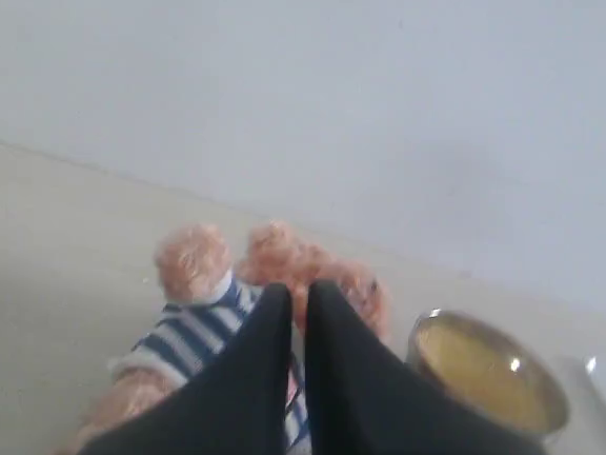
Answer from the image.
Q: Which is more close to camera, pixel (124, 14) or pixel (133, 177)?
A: Pixel (124, 14)
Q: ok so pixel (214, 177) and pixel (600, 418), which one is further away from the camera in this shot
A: Pixel (214, 177)
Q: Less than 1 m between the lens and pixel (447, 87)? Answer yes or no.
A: Yes
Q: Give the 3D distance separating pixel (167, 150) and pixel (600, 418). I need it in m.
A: Approx. 0.575 m
